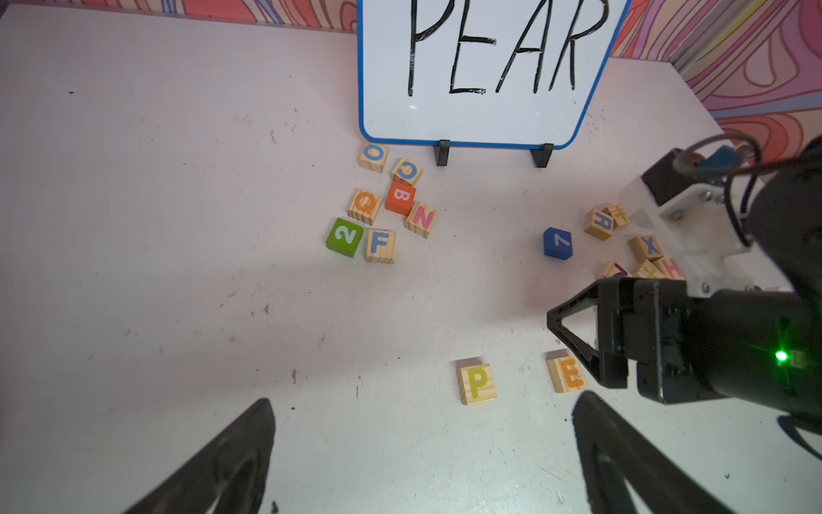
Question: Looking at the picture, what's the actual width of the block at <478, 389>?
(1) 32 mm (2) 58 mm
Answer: 1

